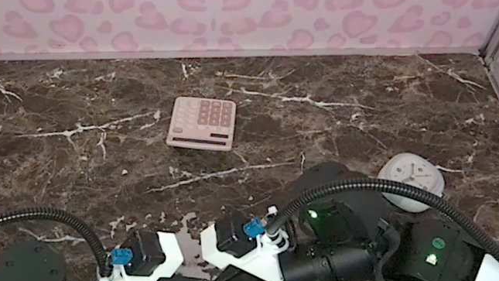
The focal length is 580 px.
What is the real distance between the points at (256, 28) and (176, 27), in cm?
16.8
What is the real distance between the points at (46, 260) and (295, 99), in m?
0.759
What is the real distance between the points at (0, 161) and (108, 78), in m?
0.276
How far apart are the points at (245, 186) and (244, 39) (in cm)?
36.0
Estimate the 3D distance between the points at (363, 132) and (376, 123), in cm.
3.9
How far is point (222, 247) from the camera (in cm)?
53.5
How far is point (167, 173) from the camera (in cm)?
104.7
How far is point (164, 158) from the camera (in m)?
1.065
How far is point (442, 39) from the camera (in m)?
1.254
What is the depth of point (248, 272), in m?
0.555
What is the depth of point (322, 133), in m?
1.101
